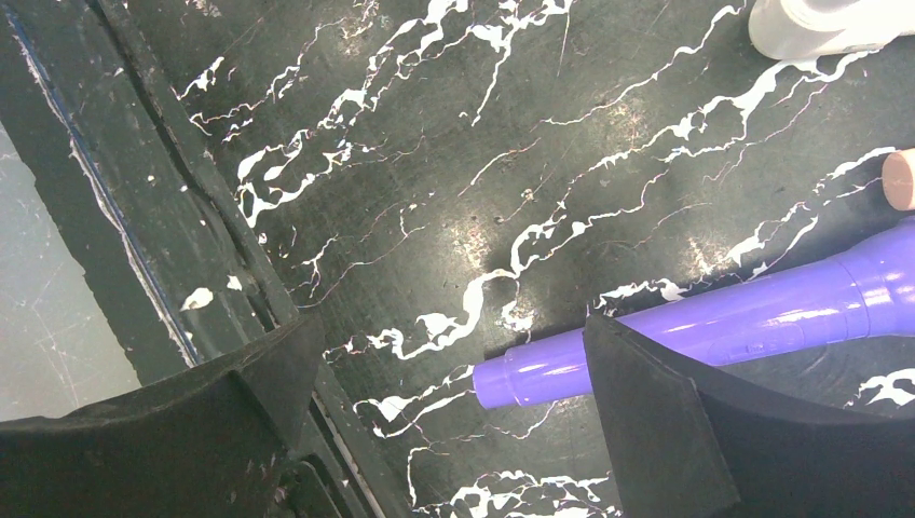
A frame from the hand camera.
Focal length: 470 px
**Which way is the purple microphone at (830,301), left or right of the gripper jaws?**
right

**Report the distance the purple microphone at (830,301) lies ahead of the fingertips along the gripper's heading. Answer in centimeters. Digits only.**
2.5

